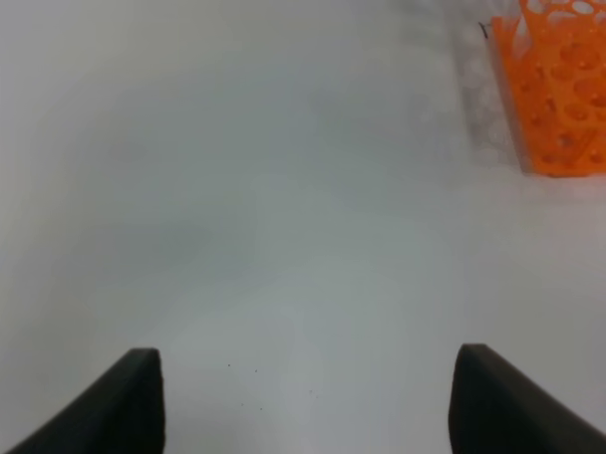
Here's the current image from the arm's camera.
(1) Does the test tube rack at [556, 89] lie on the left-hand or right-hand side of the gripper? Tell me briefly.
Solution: Right, judging by the image.
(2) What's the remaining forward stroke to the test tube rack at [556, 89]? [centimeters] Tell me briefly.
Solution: Something like 27.9 cm.
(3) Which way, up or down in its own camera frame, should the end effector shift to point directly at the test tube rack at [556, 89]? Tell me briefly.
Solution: Needs to go up.
